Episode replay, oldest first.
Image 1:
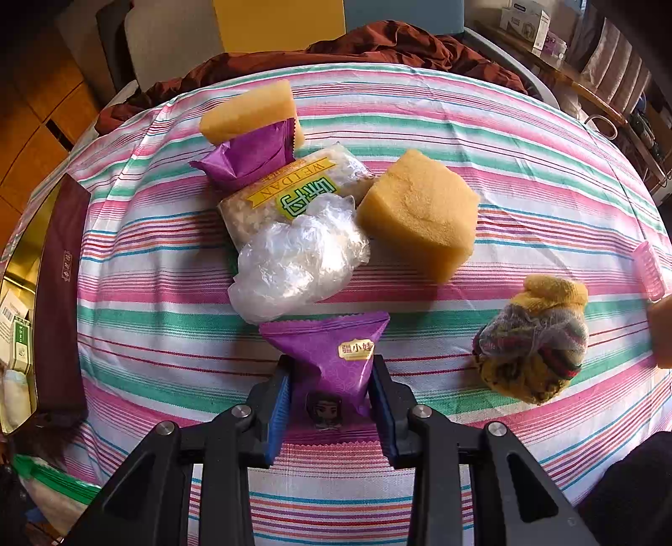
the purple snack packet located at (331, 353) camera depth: 4 in
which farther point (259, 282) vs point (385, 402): point (259, 282)
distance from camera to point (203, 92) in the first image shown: 9 in
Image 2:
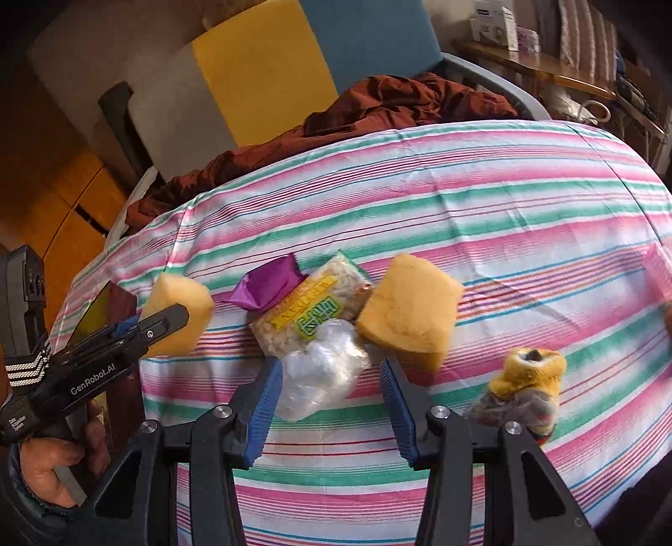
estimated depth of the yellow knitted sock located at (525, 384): 4 in
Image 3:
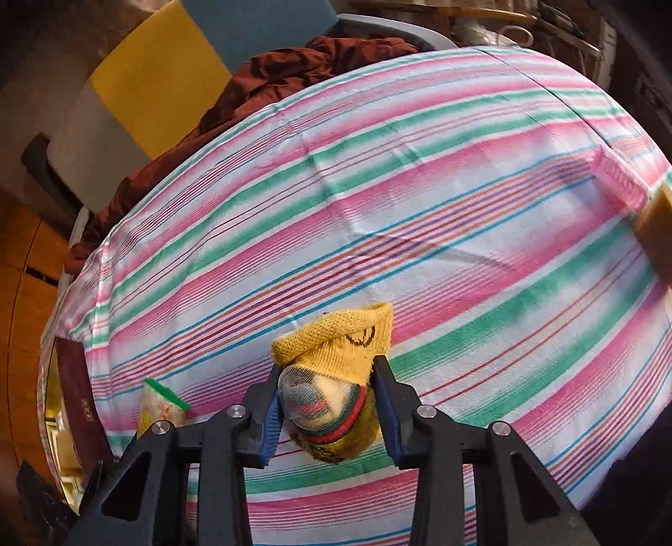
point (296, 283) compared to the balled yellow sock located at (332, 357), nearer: the balled yellow sock located at (332, 357)
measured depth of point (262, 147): 9 in
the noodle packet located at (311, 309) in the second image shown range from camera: 7 in
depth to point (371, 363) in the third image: 4 in
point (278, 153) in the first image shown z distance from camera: 5 in
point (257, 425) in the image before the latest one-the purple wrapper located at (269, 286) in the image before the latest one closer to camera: point (257, 425) in the image before the latest one
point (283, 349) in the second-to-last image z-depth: 7 in
